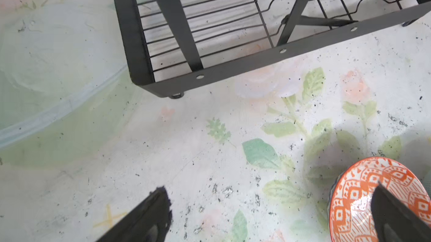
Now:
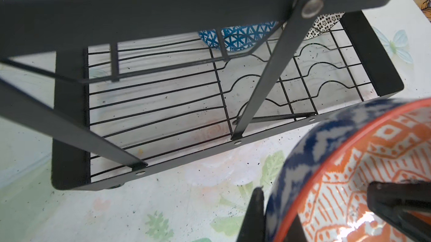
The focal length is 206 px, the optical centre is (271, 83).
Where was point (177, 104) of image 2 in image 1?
[216, 24]
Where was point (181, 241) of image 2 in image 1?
[238, 140]
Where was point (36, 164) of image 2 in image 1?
[109, 80]
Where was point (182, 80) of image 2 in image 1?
[218, 2]
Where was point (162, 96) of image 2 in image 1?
[201, 18]
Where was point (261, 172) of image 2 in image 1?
[302, 86]
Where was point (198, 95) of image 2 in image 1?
[236, 15]
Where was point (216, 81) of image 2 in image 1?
[253, 1]
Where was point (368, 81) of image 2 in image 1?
out of view
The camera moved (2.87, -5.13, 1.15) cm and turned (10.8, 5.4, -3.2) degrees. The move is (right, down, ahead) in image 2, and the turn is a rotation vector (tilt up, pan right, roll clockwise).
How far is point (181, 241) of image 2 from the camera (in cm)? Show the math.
In image 1: (238, 140)
Lens distortion: small, but non-square pixels can throw off triangulation
Depth: about 22.7 cm
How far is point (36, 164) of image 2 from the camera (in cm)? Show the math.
In image 1: (109, 80)
Lens distortion: small, but non-square pixels can throw off triangulation
Depth: about 22.4 cm
